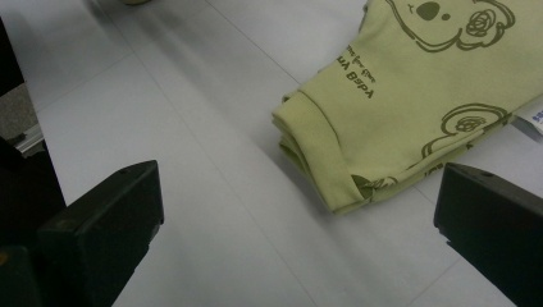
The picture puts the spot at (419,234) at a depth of 6.3 inches.
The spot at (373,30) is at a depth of 7.2 inches.
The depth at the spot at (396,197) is 6.8 inches.
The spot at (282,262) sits 6.6 inches from the camera.
